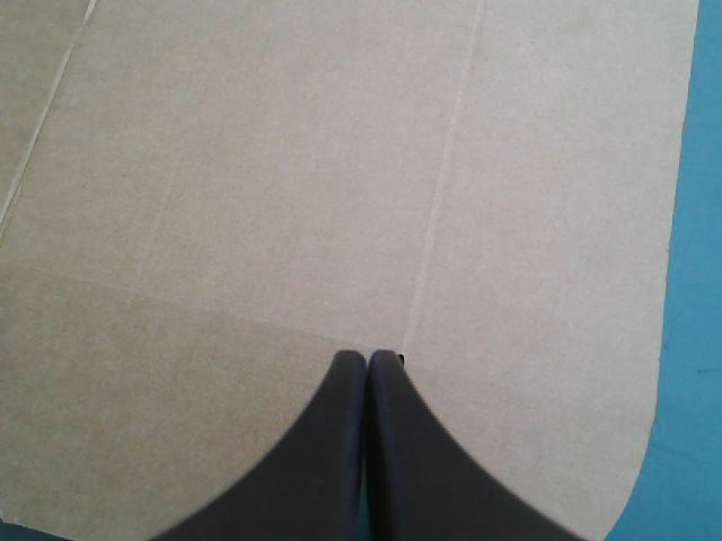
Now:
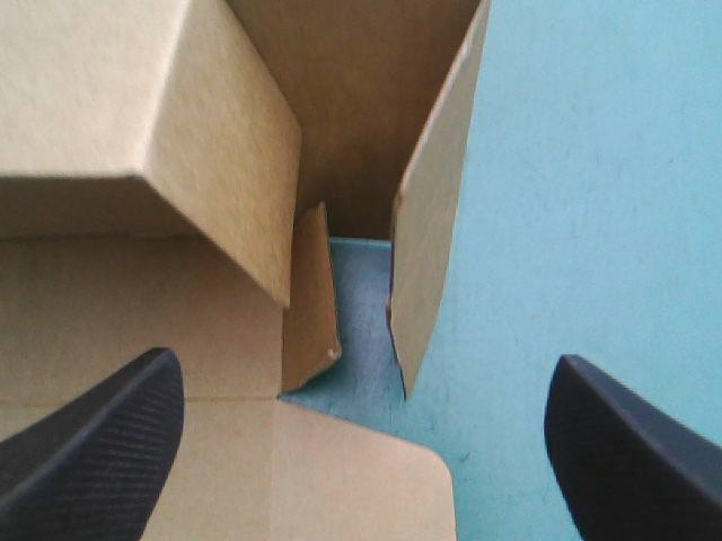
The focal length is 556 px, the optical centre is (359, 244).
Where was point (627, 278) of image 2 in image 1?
out of view
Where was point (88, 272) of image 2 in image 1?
out of view
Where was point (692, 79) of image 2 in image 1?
out of view
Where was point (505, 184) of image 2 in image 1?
out of view
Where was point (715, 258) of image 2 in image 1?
out of view
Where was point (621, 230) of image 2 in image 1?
out of view
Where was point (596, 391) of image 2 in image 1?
on the gripper
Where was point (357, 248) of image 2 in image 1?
out of view
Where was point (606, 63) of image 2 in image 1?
out of view
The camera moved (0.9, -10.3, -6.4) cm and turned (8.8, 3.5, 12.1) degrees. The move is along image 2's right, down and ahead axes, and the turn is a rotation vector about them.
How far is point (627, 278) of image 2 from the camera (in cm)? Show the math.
Match in image 1: out of view, so can't triangulate
Depth ≈ 34.7 cm
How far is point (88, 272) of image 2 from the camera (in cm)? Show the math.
Match in image 1: out of view, so can't triangulate
Depth ≈ 35.5 cm
